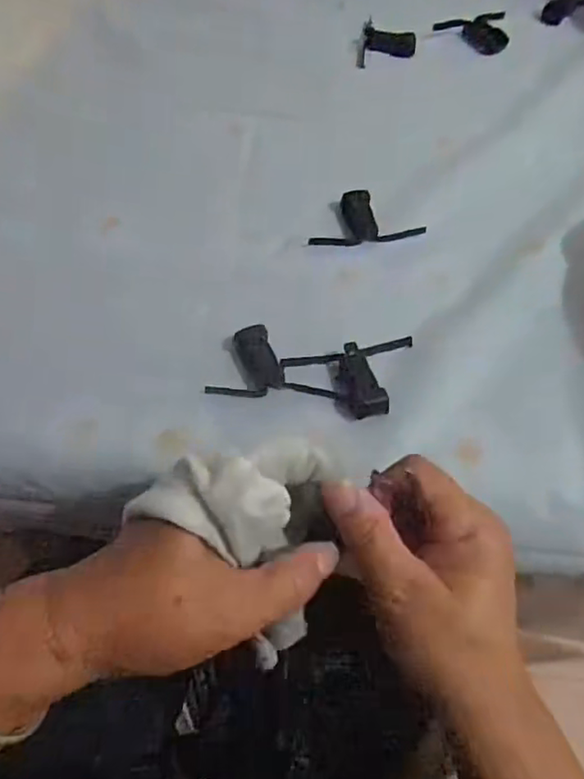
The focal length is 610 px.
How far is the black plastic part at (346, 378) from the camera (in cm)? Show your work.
Endpoints: (281, 360), (411, 347)
Actual size ≈ 7.8 cm
Size in pixels = √((411 − 281)² + (360 − 347)²) = 131 px
Depth = focal length × actual size ÷ size in pixels = 610 × 7.8 ÷ 131 = 36.3 cm
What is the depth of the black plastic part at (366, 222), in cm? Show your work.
Endpoints: (307, 242), (426, 228)
Actual size ≈ 8.7 cm
Size in pixels = √((426 − 307)² + (242 − 228)²) = 120 px
Depth = focal length × actual size ÷ size in pixels = 610 × 8.7 ÷ 120 = 44.2 cm
